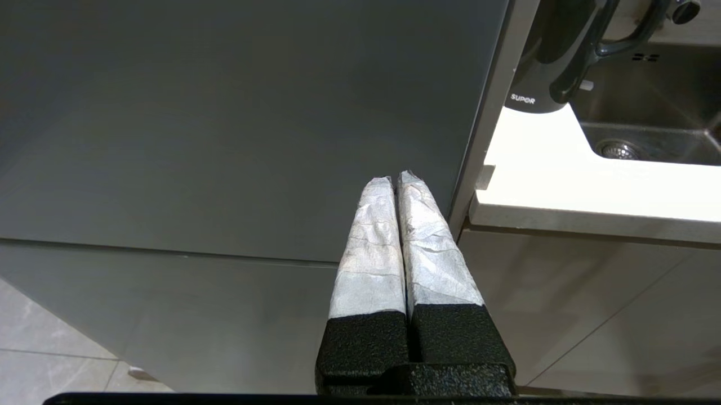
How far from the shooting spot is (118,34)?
231 millimetres

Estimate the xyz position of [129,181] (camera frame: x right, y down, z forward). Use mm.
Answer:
(-218, -25, 342)

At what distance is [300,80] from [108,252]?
0.370m

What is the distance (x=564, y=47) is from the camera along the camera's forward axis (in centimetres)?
48.3

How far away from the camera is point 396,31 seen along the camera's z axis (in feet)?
0.719

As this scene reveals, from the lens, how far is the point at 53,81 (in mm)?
263

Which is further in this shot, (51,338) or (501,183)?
(51,338)

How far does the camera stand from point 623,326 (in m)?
0.681

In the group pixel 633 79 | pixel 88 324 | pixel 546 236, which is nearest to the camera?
pixel 546 236

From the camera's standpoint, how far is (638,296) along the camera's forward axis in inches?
23.43

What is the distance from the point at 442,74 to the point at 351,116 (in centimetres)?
7.0

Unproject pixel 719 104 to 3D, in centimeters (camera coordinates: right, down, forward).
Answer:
(82.3, -23.9, 83.0)

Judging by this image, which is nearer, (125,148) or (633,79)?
(125,148)

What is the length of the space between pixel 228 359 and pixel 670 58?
3.726 feet

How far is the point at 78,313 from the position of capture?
0.629m

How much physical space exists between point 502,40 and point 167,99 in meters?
0.234

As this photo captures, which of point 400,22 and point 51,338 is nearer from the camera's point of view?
point 400,22

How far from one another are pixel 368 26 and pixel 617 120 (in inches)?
35.96

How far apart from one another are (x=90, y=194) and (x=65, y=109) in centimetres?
11.1

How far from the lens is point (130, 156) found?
31.6 centimetres

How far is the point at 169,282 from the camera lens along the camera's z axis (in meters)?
0.502

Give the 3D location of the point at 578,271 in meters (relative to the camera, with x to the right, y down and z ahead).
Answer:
(0.330, 0.096, 0.550)

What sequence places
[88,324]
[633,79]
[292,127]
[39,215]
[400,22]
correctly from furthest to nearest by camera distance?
[633,79], [88,324], [39,215], [292,127], [400,22]
